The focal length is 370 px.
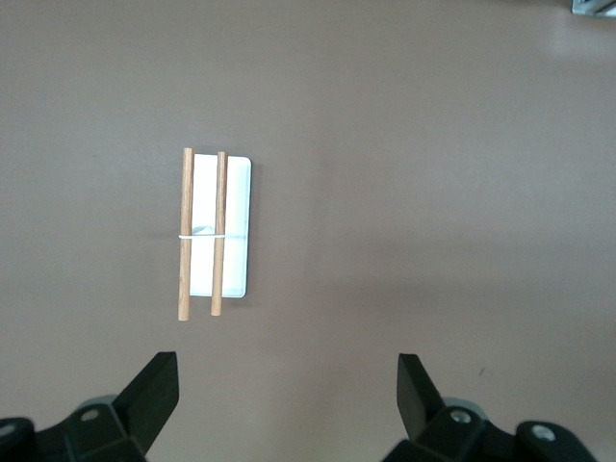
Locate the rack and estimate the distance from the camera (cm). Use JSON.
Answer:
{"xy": [218, 231], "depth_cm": 54.6}

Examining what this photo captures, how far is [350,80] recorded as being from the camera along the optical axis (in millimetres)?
633

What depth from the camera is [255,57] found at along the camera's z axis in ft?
2.038

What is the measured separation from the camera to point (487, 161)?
66.0cm

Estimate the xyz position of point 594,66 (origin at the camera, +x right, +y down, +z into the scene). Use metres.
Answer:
(0.500, -0.297, 0.654)

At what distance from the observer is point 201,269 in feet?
1.961

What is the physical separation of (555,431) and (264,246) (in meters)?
0.574

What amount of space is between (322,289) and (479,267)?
290 mm

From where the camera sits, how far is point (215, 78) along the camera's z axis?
621 millimetres

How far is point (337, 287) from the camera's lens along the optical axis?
0.667m

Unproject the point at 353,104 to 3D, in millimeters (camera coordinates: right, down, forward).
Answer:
(73, -224, 637)

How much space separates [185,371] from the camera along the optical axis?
667mm

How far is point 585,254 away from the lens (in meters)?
0.687

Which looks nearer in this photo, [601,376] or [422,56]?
[422,56]

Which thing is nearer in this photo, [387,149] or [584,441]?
[387,149]

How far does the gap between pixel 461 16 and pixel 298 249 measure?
0.488 metres

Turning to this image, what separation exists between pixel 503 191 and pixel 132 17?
2.292 ft
